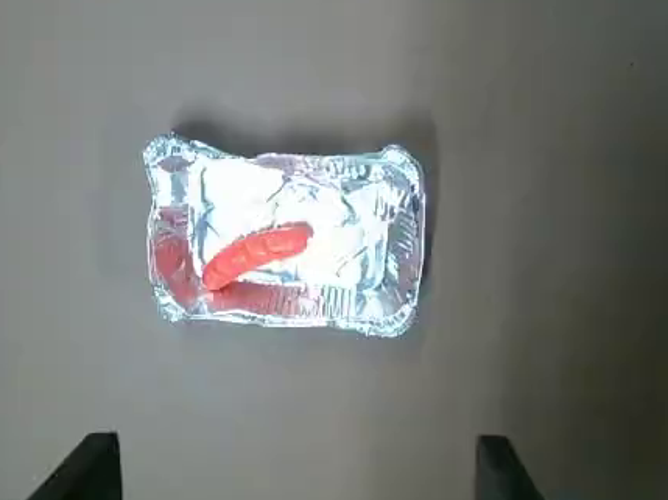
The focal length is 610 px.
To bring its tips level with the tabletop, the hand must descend 378 mm.
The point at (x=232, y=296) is 19 mm above the tabletop.
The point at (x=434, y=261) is 0 mm above the tabletop.
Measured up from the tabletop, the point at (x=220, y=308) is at 29 mm.
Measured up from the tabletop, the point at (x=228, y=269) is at 16 mm.
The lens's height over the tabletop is 520 mm.
